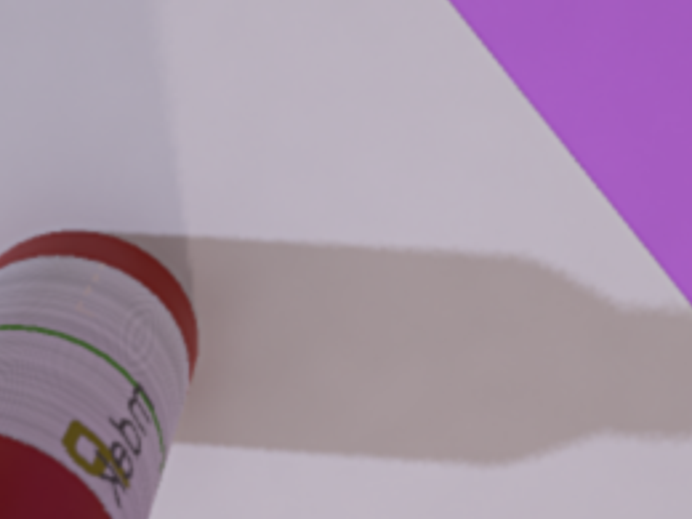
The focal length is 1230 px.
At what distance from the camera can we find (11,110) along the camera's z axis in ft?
0.834

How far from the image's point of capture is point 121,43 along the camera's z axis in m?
0.248

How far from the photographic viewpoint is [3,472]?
180 mm

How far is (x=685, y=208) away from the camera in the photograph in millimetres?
258

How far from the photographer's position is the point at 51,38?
24.8cm

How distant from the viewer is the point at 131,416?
215 mm
